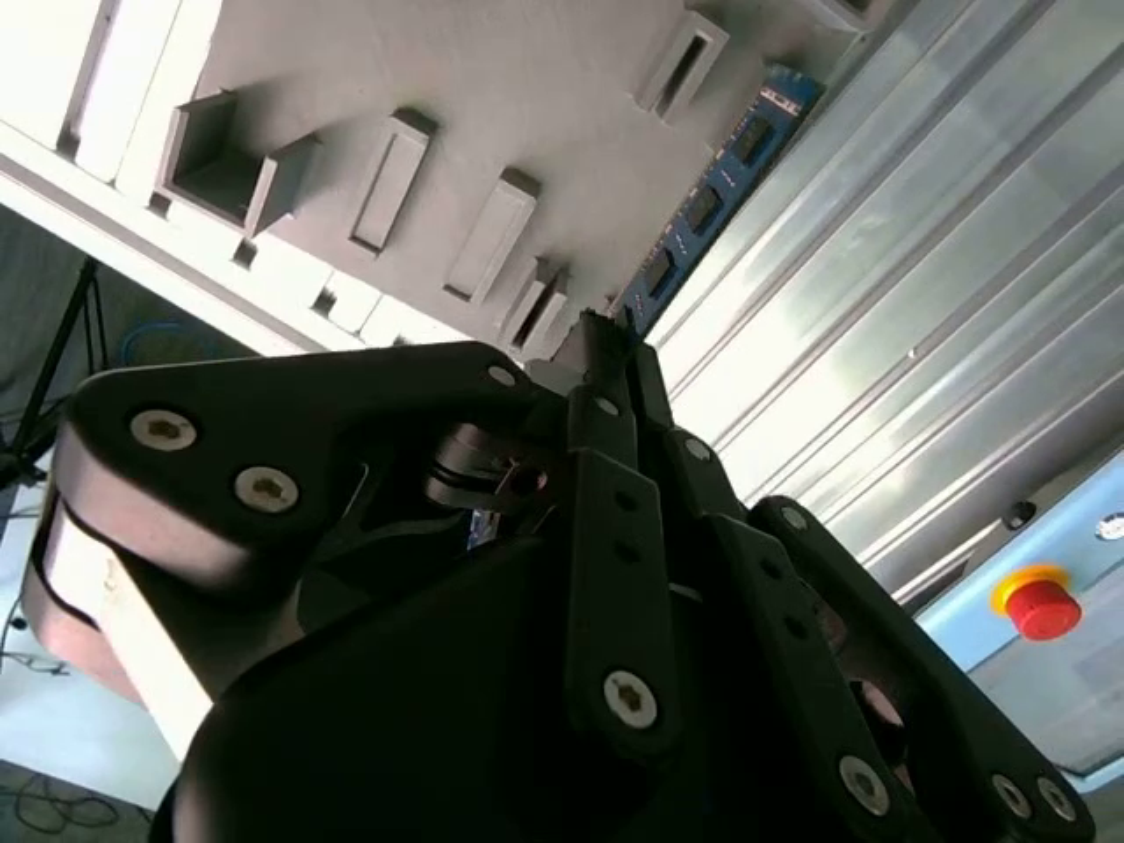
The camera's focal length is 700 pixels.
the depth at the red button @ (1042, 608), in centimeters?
Approx. 32.2 centimeters
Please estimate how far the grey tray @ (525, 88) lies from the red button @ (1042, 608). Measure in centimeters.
Approx. 32.6 centimeters
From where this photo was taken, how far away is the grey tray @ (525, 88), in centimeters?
Approx. 26.4 centimeters
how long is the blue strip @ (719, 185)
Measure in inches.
Approx. 2.5 inches
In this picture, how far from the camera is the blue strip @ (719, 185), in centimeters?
Approx. 15.2 centimeters
